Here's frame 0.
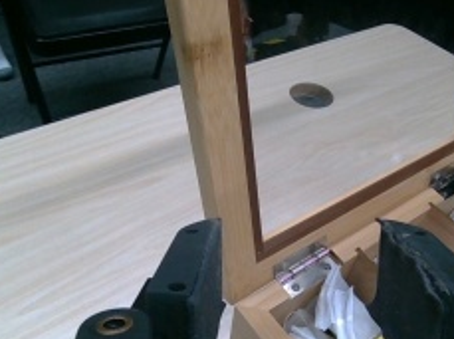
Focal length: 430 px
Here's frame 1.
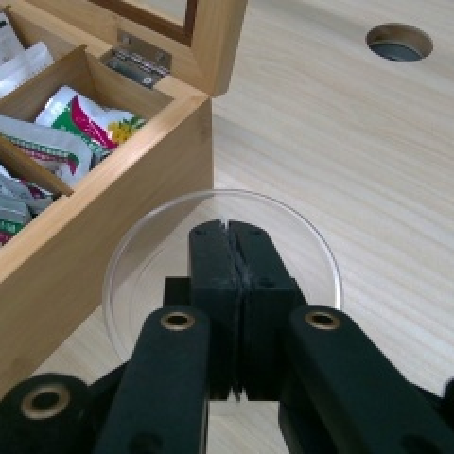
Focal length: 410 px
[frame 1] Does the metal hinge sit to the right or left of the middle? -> Left
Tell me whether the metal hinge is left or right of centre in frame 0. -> Right
